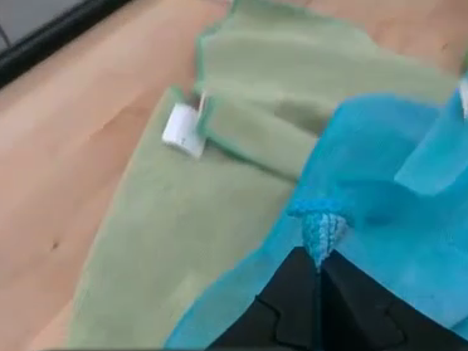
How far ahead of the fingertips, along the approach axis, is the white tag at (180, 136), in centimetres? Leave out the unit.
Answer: 22.6
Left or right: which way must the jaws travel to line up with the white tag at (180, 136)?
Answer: left
